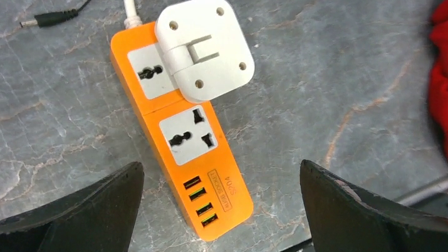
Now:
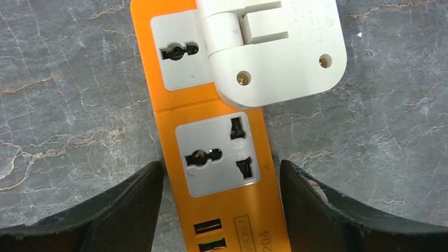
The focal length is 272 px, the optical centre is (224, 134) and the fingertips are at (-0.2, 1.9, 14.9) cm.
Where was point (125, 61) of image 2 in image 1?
[99, 83]
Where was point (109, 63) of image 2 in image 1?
[87, 85]
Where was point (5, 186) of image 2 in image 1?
[15, 195]
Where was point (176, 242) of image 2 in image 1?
[161, 207]
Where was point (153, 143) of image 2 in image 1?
[131, 140]
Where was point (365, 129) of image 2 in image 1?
[270, 106]
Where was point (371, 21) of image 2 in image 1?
[262, 36]
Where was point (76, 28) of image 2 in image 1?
[54, 62]
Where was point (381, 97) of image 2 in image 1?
[276, 84]
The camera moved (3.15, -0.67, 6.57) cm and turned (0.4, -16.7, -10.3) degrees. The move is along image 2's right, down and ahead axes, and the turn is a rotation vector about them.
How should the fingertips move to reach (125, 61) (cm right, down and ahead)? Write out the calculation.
Same point in image 1: (99, 83)
Lens distortion: small
Without the rotation = (99, 83) rotated by (-0.4, 16.7, 10.3) degrees = (195, 76)
Disparity in x = 195 - 125 = 70 px
Pixels from centre = 195 - 224 = -29 px
Depth = (focal length × move right - pixels from centre × move ahead) / disparity = (272 × 3.15 - (-29) × 6.57) / 70 = (856.8 - (-190.53)) / 70 = 1047.33 / 70 = 15.0 cm
Right of the camera = (x - centre x) × depth / focal length = (125 - 224) × 15.0 / 272 = -5.5 cm
Down from the camera = (y - centre y) × depth / focal length = (61 - 134) × 15.0 / 272 = -4.0 cm
From the fingertips = (right, down, depth) - fingertips = (-5.5, -4.0, 15.0) - (-0.2, 1.9, 14.9) = (-5.3, -5.9, 0.1) cm
Between the fingers? no
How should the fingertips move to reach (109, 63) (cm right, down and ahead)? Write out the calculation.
Same point in image 1: (87, 85)
Lens distortion: small
Without the rotation = (87, 85) rotated by (-0.4, 16.7, 10.3) degrees = (185, 76)
Disparity in x = 185 - 109 = 76 px
Pixels from centre = 185 - 224 = -39 px
Depth = (focal length × move right - pixels from centre × move ahead) / disparity = (272 × 3.15 - (-39) × 6.57) / 76 = (856.8 - (-256.23)) / 76 = 1113.03 / 76 = 14.6 cm
Right of the camera = (x - centre x) × depth / focal length = (109 - 224) × 14.6 / 272 = -6.2 cm
Down from the camera = (y - centre y) × depth / focal length = (63 - 134) × 14.6 / 272 = -3.8 cm
From the fingertips = (right, down, depth) - fingertips = (-6.2, -3.8, 14.6) - (-0.2, 1.9, 14.9) = (-6.0, -5.7, -0.3) cm
Between the fingers? no
